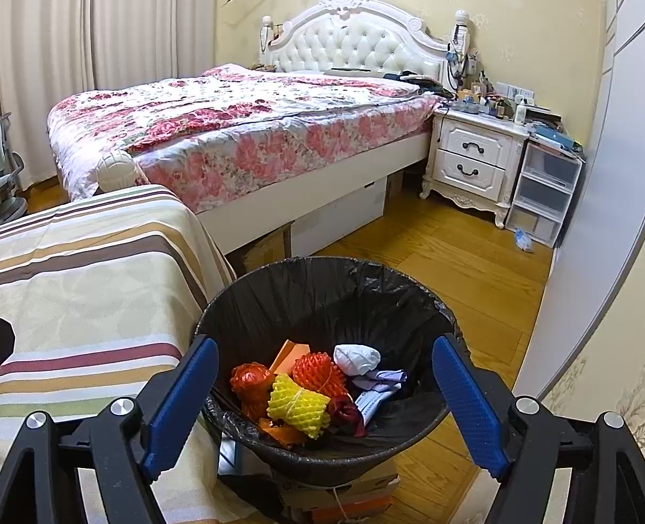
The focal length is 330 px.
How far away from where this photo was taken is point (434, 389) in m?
0.320

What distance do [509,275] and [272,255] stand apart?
1037 mm

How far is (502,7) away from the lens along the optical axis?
136.1cm

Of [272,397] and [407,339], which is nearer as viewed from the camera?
[272,397]

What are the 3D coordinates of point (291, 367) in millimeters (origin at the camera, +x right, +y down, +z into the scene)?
(-37, 123, 373)

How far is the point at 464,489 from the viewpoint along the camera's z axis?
62.1cm

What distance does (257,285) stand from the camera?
1.300ft

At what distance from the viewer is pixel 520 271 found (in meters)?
1.352

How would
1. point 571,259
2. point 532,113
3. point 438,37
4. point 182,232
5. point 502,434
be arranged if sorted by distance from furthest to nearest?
point 438,37 → point 532,113 → point 571,259 → point 182,232 → point 502,434

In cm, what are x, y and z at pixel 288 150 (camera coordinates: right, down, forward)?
(-10.7, -34.6, 99.0)

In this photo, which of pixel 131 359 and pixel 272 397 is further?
pixel 272 397

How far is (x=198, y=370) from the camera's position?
9.2cm

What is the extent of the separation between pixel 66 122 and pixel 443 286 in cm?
182.9

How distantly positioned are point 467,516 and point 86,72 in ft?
11.124

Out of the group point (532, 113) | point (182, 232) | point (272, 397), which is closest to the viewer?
point (272, 397)

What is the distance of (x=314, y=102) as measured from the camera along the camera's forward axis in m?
1.081

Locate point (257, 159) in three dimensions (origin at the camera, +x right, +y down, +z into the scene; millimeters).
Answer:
(-189, -295, 912)

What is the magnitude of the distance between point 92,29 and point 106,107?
1407 mm

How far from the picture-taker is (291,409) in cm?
31.9

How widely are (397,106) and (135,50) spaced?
2.450m

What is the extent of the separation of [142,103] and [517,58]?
2086mm

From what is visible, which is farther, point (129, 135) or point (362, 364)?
point (129, 135)

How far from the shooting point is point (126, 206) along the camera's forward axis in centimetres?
39.4
